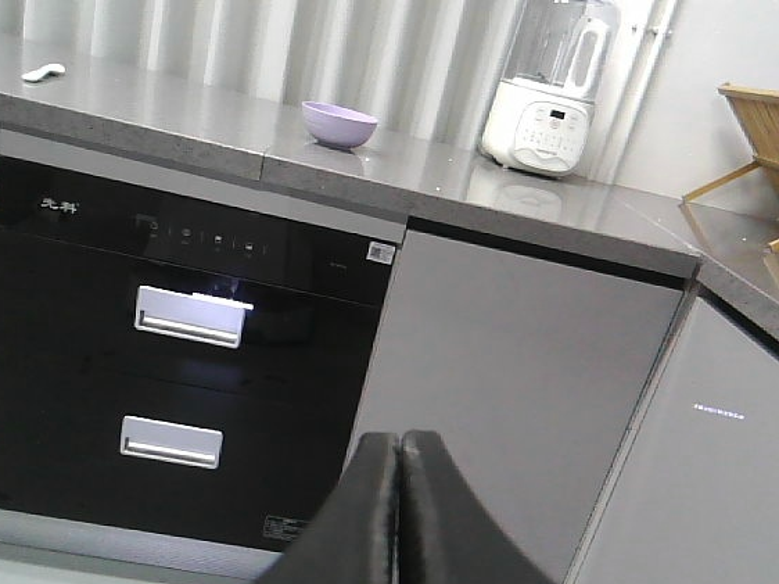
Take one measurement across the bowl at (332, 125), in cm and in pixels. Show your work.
Real span ≈ 11.5 cm
Edge pixels: (304, 118), (370, 135)
Span in pixels = √((370 − 304)² + (135 − 118)²) = 68 px
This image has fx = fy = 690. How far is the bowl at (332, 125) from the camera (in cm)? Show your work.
Distance from the camera = focal length × real span / span in pixels = 690 × 11.5 / 68 = 116.7 cm
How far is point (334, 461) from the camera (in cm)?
123.5
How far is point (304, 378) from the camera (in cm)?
116.9
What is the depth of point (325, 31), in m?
1.567
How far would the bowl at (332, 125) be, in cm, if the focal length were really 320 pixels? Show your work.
Distance from the camera = focal length × real span / span in pixels = 320 × 11.5 / 68 = 54.1 cm
